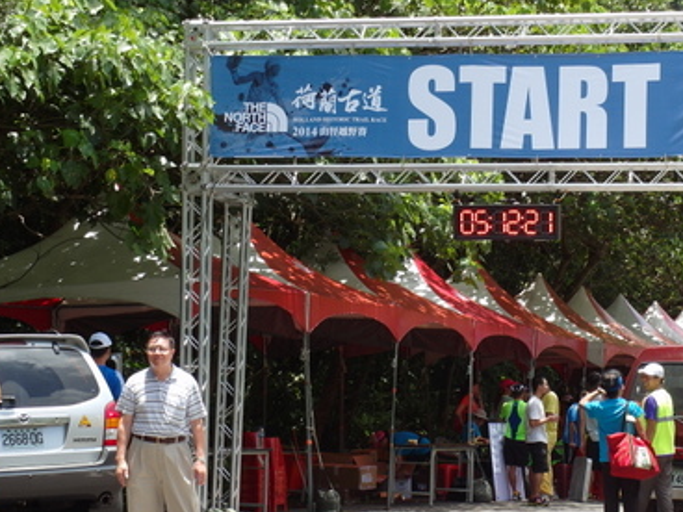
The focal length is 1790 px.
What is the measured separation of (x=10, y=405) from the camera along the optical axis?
14.3 m

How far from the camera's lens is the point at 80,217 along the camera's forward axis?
21.2 meters

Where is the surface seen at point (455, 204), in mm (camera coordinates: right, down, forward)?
(1173, -524, 18381)

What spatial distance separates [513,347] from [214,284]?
1104 centimetres

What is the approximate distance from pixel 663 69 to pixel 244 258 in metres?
4.59

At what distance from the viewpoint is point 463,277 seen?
2758 centimetres

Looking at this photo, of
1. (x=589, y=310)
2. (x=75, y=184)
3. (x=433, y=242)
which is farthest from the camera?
(x=589, y=310)

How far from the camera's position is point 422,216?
891 inches

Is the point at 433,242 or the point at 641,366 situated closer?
the point at 641,366

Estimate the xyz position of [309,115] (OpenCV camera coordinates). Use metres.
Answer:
(-0.32, -1.38, 17.60)

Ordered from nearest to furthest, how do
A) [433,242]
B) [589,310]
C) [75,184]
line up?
[75,184], [433,242], [589,310]

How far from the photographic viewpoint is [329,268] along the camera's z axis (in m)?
22.7

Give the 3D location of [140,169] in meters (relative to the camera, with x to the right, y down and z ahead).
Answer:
(-1.82, -0.78, 16.34)

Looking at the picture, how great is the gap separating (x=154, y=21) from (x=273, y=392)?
13.0m

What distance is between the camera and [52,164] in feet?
51.9

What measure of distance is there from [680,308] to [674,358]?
94.1 ft

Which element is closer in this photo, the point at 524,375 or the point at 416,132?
the point at 416,132

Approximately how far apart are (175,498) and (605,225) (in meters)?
21.8

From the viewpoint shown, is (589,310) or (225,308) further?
(589,310)

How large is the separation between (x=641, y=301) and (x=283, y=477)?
25778 millimetres

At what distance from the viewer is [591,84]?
54.7 ft

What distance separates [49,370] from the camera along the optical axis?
1461 centimetres

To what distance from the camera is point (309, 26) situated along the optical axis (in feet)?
55.3
